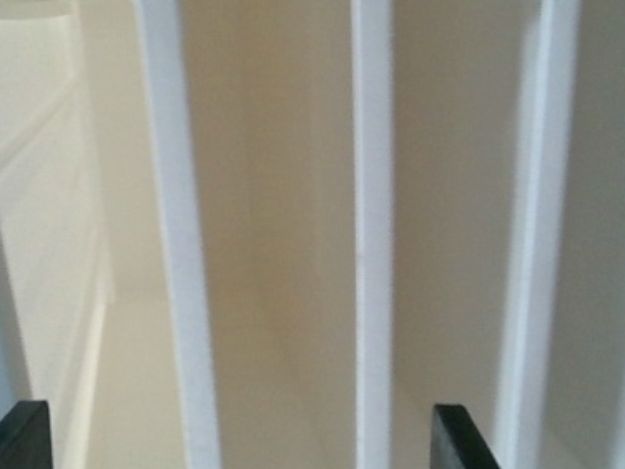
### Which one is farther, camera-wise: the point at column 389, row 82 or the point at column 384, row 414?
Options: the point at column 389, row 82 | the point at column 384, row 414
the point at column 384, row 414

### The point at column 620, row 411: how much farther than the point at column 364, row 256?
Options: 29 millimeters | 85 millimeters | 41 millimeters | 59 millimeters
85 millimeters

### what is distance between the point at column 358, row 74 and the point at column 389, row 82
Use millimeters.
11 millimeters

